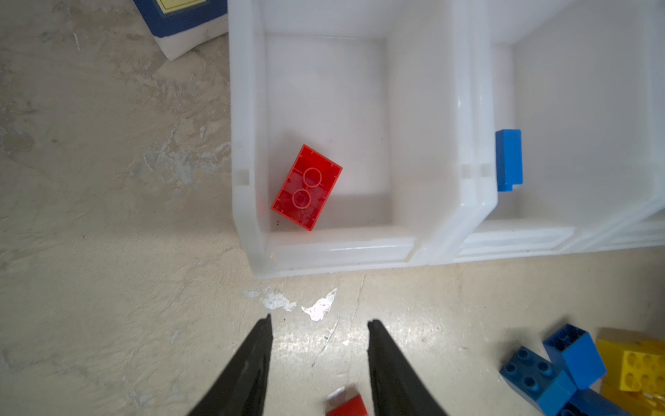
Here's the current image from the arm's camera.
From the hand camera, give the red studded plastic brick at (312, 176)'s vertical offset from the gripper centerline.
up by 1.2in
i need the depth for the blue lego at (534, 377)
7.3in
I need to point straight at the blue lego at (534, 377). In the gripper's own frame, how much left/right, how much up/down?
right by 6.7in and down by 4.4in
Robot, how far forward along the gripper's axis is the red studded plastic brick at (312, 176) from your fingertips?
3.6in
